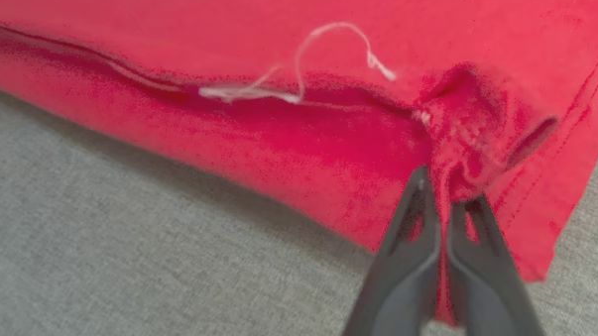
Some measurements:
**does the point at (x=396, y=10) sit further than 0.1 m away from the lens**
yes

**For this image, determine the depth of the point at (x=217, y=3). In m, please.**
around 0.220 m

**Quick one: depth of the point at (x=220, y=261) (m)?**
around 0.184 m

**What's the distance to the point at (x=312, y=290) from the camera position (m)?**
around 0.170 m

